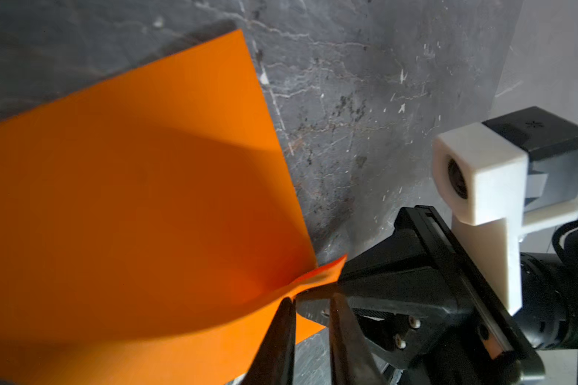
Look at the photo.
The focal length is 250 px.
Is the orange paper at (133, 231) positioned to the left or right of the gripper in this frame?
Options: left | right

left

